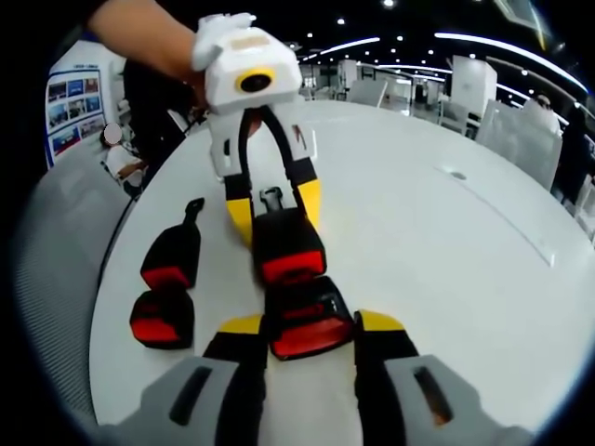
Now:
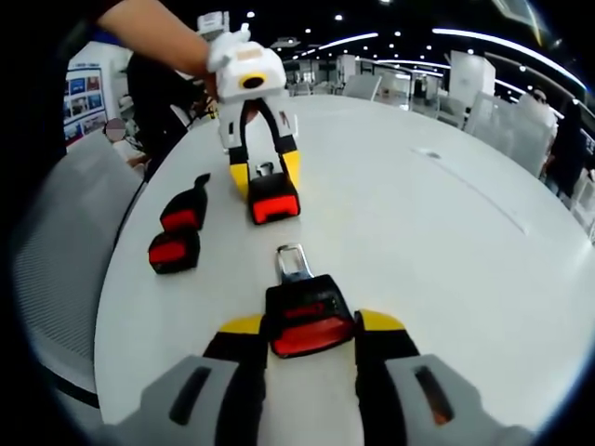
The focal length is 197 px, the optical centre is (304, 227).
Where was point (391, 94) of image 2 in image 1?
[392, 99]
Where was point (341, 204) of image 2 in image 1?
[373, 254]
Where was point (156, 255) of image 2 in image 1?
[140, 332]
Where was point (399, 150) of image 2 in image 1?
[422, 171]
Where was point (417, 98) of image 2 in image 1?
[418, 103]
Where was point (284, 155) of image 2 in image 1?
[300, 186]
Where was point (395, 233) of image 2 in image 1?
[437, 294]
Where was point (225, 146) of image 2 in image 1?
[219, 173]
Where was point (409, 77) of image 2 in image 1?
[410, 82]
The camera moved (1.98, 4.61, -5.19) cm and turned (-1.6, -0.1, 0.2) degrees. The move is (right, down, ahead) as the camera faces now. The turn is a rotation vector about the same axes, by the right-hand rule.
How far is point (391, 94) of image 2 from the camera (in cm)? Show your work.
Same point in image 1: (392, 99)
Lens distortion: too large to triangulate
Estimated depth ≈ 432.3 cm
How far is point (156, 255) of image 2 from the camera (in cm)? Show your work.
Same point in image 1: (140, 332)
Lens distortion: too large to triangulate
Estimated depth ≈ 14.2 cm
